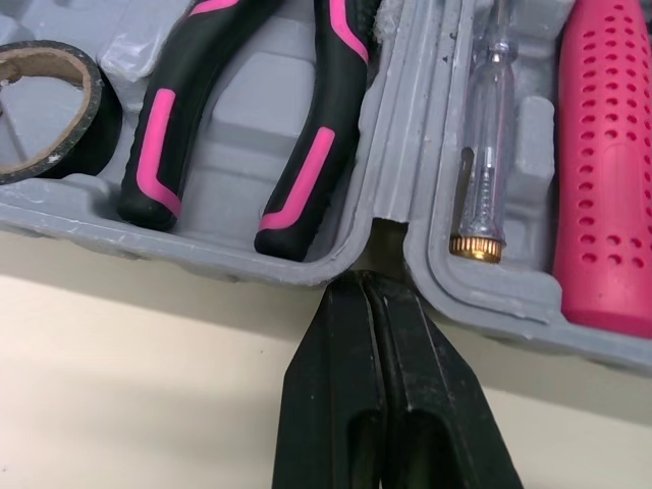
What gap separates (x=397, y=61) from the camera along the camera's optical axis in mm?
101

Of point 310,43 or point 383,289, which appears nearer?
point 383,289

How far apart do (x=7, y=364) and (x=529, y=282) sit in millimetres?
129

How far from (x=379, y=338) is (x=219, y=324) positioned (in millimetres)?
52

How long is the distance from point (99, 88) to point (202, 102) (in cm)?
2.6

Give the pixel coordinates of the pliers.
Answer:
[195, 90]

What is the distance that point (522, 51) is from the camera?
120 mm

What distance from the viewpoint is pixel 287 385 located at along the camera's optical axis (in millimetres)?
61

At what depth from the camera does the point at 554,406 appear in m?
0.102

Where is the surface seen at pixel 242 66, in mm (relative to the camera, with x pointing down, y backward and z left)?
(-52, -115, 25)

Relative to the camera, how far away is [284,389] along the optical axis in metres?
0.061

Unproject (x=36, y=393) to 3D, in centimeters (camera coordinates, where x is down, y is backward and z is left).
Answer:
(3.8, -10.1, 7.5)

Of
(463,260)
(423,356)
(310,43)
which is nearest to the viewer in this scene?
(423,356)

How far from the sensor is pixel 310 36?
0.390ft

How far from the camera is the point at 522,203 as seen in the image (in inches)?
4.17

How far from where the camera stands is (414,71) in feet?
0.327

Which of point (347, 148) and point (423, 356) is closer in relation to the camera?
point (423, 356)

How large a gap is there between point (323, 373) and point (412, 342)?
0.051 feet
